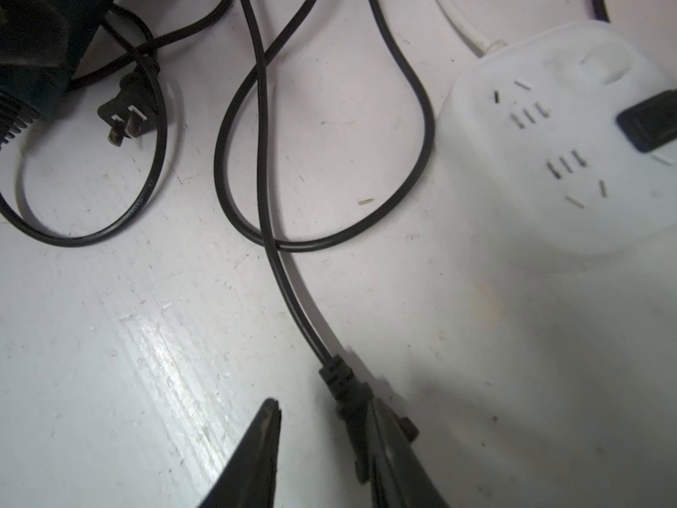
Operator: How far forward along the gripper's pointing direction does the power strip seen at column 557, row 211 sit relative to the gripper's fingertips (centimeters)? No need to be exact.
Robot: It's 4 centimeters.
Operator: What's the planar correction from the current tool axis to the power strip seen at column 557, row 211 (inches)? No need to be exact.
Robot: It's 4 inches to the right and 2 inches up in the gripper's frame.
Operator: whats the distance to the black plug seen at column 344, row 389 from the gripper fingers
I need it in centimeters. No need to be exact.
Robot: Estimated at 2 centimeters.
